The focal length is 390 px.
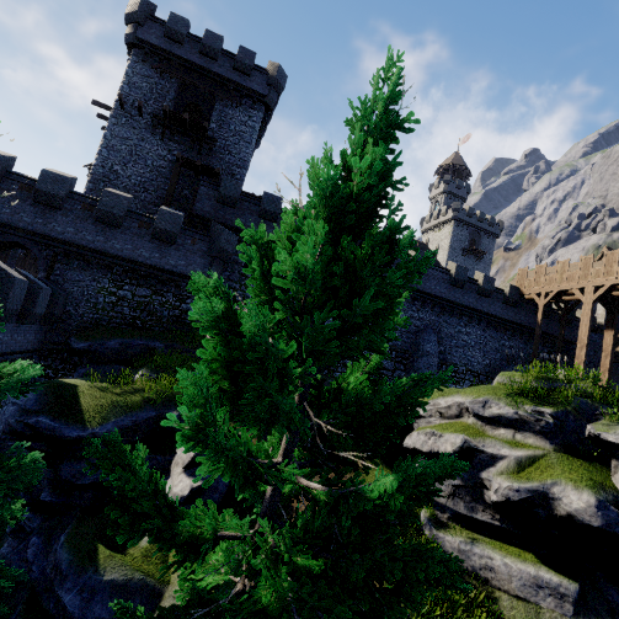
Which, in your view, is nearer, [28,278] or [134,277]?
[28,278]

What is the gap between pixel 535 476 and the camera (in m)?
11.9

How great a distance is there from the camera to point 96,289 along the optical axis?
902 inches

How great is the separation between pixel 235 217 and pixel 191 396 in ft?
84.6

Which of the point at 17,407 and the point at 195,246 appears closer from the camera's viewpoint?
the point at 17,407

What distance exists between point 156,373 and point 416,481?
15.2 meters

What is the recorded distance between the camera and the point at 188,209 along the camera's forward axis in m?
26.6

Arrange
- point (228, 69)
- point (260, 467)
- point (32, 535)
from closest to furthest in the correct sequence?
point (260, 467) → point (32, 535) → point (228, 69)

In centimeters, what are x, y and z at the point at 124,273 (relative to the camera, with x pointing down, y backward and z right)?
(-207, -2328, -1065)

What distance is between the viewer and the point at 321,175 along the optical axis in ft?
14.0

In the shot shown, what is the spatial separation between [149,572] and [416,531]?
29.5ft

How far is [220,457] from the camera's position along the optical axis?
3399mm

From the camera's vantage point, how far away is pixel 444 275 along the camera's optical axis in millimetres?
33092

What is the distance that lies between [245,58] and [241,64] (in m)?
0.56

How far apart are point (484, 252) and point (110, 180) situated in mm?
61012

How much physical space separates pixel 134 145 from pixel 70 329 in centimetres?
1399

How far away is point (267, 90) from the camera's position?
102 ft

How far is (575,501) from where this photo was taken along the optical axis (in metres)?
11.1

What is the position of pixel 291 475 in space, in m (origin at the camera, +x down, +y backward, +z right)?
(1.85, -4.39, -0.20)

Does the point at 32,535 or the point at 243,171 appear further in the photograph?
the point at 243,171

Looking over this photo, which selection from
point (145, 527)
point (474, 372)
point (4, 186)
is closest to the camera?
point (145, 527)

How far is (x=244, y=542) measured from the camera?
6.15 meters

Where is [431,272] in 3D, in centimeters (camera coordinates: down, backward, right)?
(-310, -3268, 1027)
